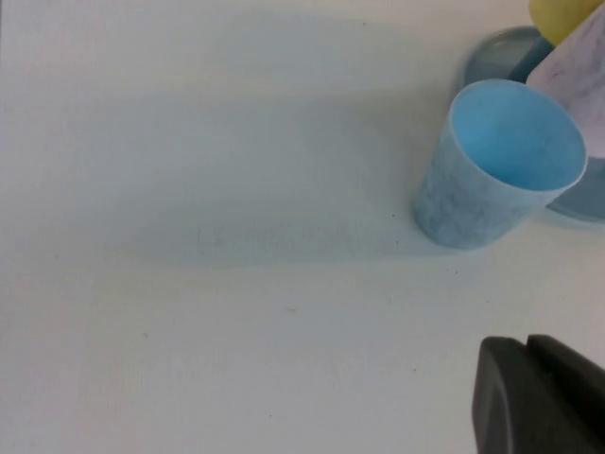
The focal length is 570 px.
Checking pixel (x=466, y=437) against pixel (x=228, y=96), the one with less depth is pixel (x=466, y=437).
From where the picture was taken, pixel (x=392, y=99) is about 17 inches away.
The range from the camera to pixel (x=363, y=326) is 13 inches.
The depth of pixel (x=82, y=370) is 12 inches.
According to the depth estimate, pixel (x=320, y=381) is 13 inches from the camera.
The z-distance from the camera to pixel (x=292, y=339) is 13 inches.
